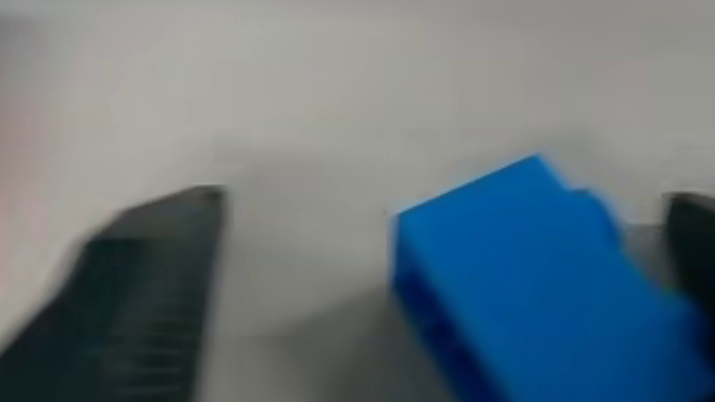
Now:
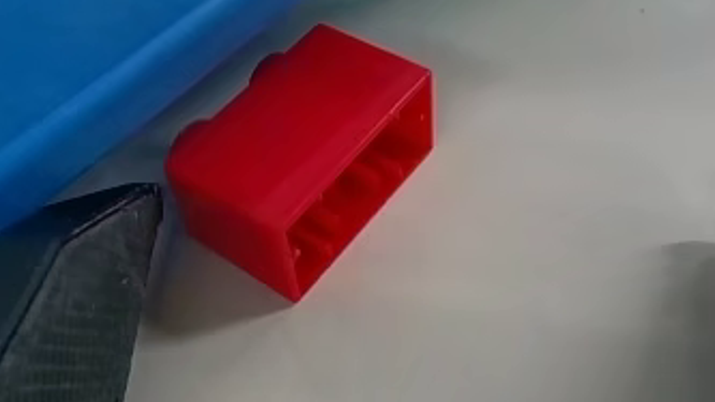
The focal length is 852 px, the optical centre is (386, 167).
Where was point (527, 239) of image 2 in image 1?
[120, 126]
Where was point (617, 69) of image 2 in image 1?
out of view
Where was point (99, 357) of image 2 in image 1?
on the gripper
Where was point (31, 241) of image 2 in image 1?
on the gripper
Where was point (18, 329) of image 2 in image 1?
on the gripper
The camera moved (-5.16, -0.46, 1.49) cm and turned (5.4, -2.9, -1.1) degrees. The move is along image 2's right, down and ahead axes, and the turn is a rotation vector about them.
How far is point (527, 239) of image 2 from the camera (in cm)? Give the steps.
Match in image 1: (120, 126)
Lens distortion: small
Corrected for the turn = (120, 126) rotated by (-5.4, 2.9, 1.1) degrees = (167, 202)
Parallax in x = 167 - 527 = -360 px
Pixels from centre = 167 - 386 = -219 px
Depth = (focal length × move right - pixels from centre × move ahead) / parallax = (852 × (-5.16) - (-219) × 1.49) / (-360) = (-4396.32 - (-326.31)) / (-360) = -4070.01 / (-360) = 11.3 cm
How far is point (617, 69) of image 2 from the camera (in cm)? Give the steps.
Match in image 1: out of view, so can't triangulate
Depth by eye ≈ 13.2 cm
